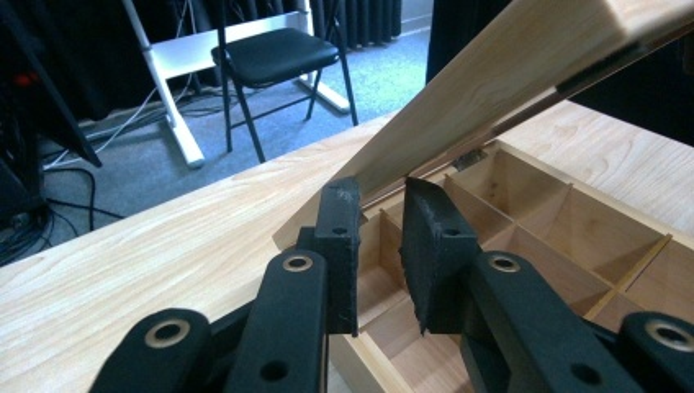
lid in frame	True
closest between point 347,40 and point 318,118	point 318,118
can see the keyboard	False
true distance point 115,293 to the box at 573,221 (m)	0.398
